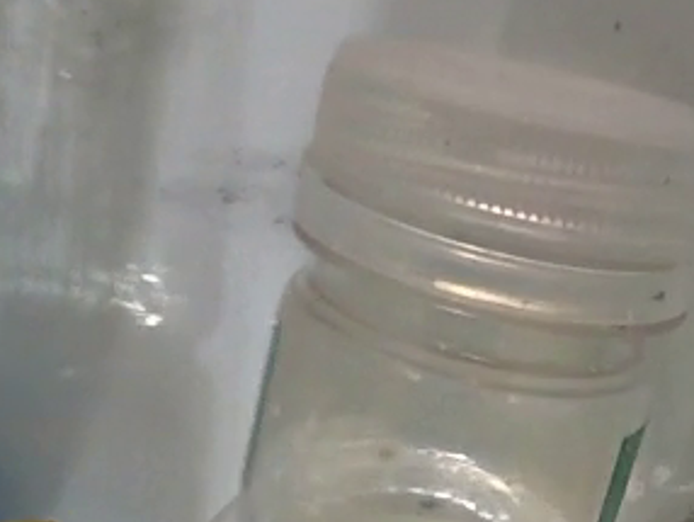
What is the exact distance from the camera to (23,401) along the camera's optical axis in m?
0.155

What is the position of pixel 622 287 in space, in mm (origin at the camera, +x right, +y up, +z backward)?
(34, -3, -116)

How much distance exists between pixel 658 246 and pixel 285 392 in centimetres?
5.3

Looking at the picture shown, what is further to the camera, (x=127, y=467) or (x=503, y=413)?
(x=127, y=467)

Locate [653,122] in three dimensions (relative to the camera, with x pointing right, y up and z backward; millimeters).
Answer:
(38, 17, -115)

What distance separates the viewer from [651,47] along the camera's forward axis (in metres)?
0.115

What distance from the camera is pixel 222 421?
145mm

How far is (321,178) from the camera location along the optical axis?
129mm

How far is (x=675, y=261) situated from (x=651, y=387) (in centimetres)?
1.8

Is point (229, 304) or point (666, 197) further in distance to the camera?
point (229, 304)

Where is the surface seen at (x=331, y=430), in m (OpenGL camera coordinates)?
(-0.002, -0.022, -0.126)

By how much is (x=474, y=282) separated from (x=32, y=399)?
0.077 metres

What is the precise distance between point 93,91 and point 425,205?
0.054m

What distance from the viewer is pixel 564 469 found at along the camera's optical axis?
0.120m

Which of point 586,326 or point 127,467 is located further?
point 127,467

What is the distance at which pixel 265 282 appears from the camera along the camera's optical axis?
0.138 metres

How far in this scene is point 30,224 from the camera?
0.484 feet

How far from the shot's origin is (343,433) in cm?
12.5

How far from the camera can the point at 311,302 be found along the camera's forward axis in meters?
0.129

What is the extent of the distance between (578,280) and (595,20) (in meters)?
0.032

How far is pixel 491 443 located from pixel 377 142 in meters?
0.041
